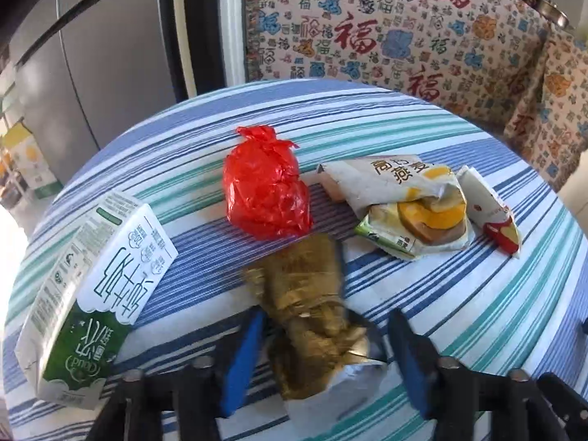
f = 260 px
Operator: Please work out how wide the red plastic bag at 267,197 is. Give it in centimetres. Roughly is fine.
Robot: Approximately 4 centimetres.
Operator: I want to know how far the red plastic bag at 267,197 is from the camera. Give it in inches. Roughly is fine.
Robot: Somewhere near 5 inches.
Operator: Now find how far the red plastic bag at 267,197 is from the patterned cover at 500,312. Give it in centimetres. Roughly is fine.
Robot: The distance is about 16 centimetres.
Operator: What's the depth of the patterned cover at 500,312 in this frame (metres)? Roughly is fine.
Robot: I'd say 0.13 metres.
